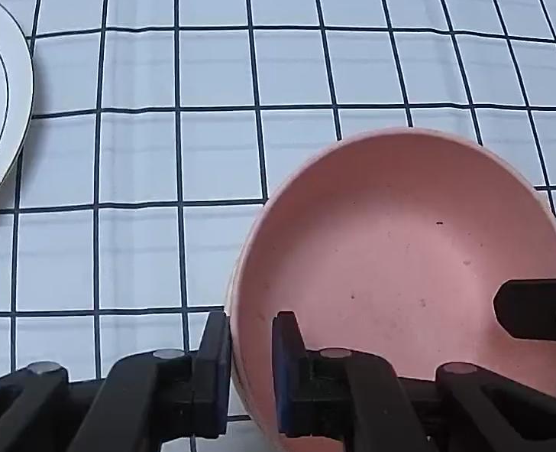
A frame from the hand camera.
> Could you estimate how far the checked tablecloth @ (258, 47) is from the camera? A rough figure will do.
about 11 inches
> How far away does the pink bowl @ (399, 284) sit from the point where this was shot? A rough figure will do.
about 7 inches
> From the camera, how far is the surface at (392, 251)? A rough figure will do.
about 7 inches
